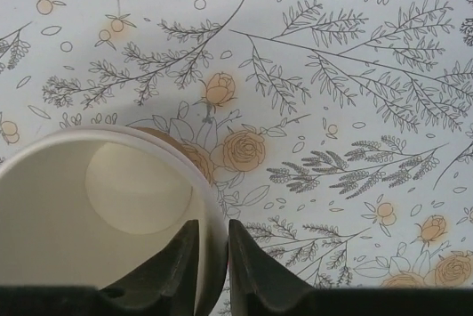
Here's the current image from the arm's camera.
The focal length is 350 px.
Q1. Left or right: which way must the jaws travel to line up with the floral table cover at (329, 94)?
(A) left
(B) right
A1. B

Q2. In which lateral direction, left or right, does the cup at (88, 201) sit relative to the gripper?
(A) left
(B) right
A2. A

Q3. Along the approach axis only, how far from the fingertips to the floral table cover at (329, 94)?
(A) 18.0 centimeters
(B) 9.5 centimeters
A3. B

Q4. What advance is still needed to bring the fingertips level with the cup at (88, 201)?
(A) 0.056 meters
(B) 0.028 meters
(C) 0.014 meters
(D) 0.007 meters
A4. B

